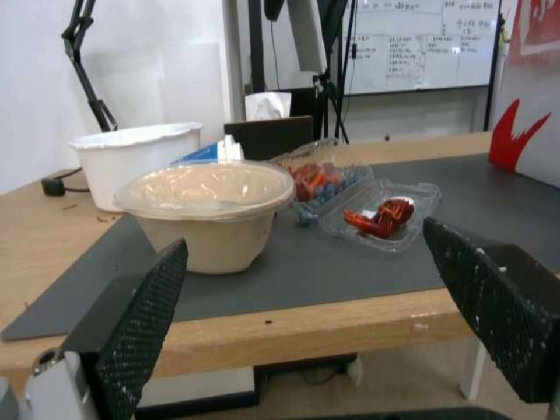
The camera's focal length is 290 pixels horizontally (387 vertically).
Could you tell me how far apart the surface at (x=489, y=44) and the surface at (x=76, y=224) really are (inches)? 134.7 in
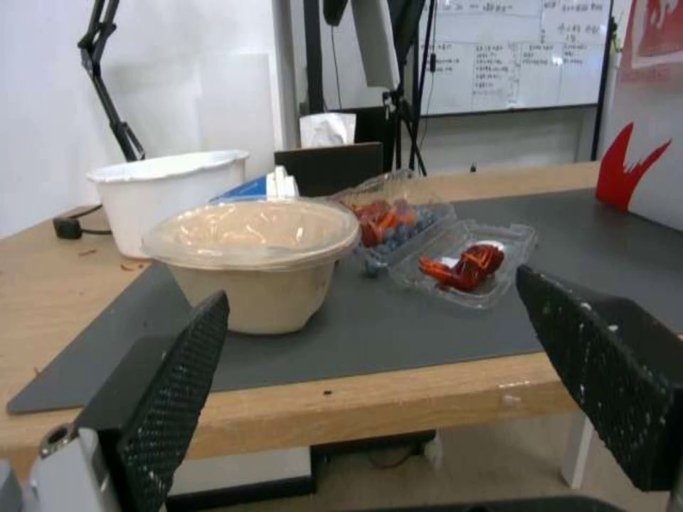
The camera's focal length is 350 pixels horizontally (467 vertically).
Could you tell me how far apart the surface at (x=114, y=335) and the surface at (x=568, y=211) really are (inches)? 24.8 in
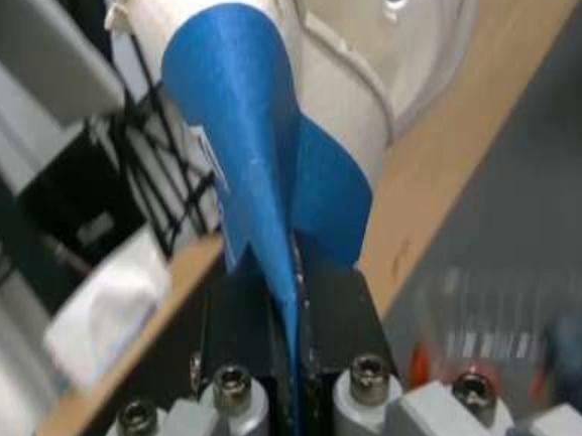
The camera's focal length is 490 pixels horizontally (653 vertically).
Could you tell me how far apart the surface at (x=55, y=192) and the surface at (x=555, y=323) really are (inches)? 95.1 in
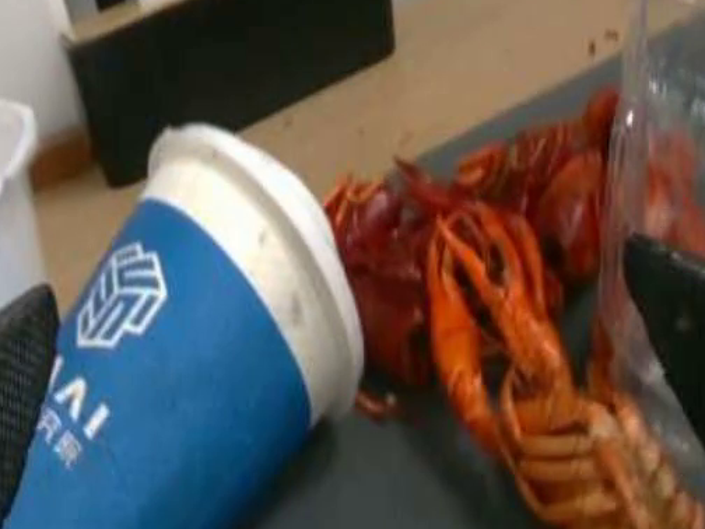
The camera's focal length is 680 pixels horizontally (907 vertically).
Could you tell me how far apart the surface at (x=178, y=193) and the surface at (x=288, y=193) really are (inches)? 1.3 in
